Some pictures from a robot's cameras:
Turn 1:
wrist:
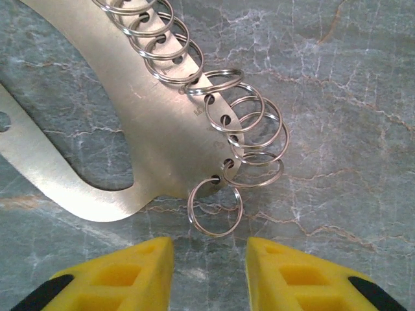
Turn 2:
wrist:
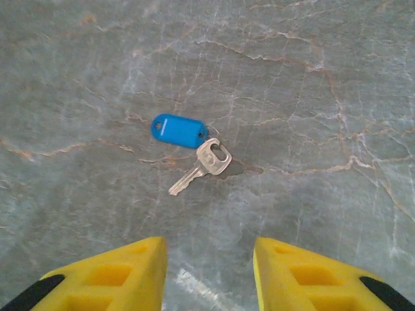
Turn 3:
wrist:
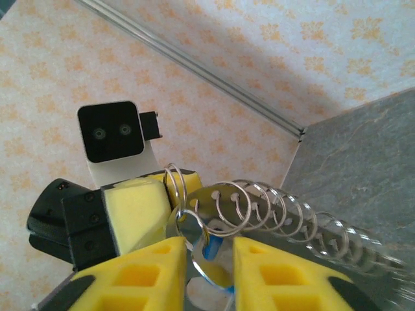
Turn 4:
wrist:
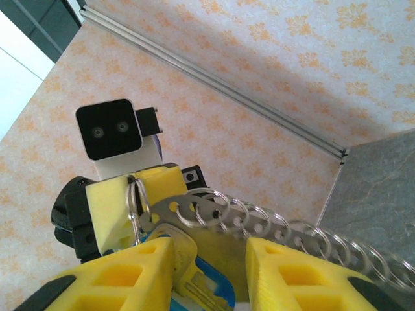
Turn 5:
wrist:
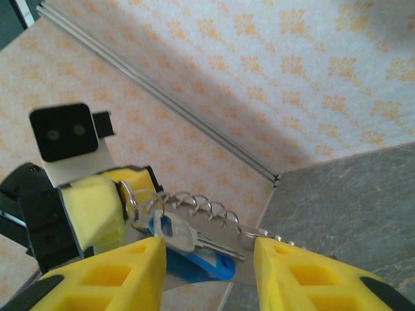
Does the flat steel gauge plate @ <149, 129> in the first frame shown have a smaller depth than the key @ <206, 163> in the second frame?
yes

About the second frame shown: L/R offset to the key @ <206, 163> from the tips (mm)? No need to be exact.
left by 3 mm

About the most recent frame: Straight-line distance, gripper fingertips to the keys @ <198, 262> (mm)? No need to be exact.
40 mm

